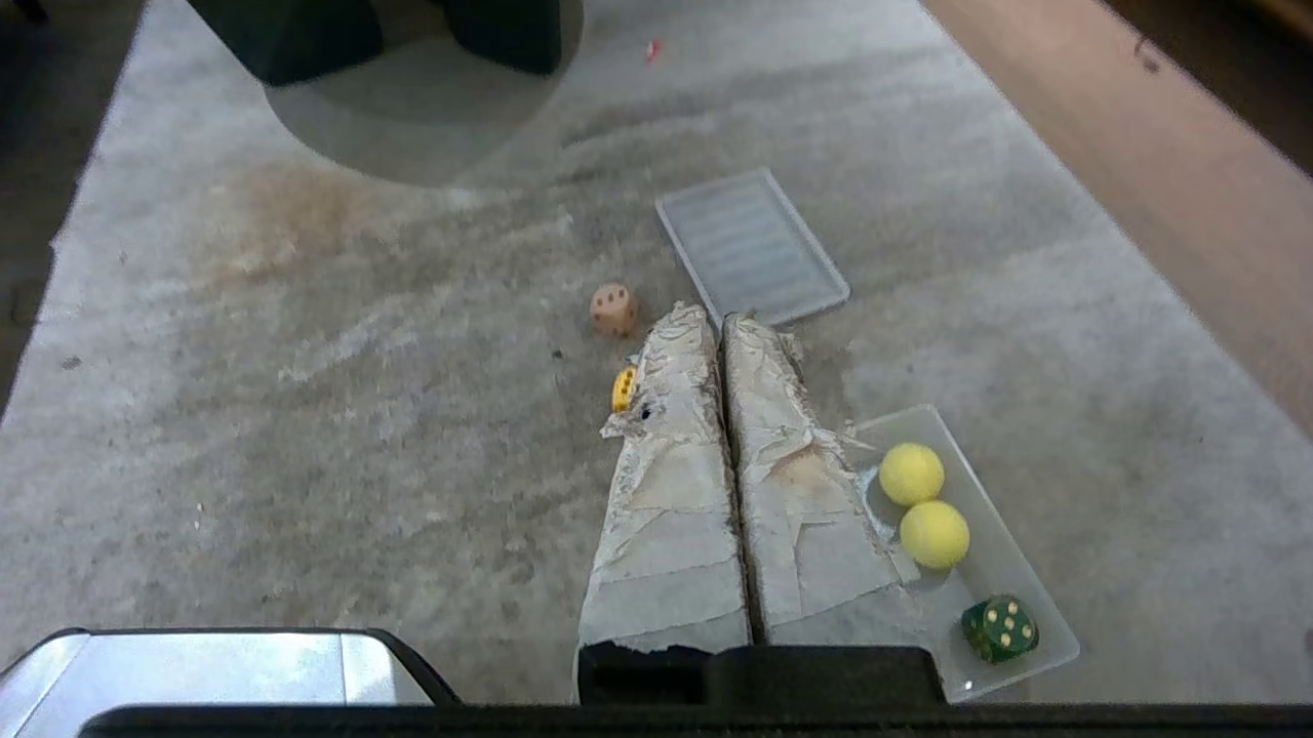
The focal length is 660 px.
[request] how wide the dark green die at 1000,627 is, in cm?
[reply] 6.2 cm
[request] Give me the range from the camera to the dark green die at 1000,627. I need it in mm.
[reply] 611 mm
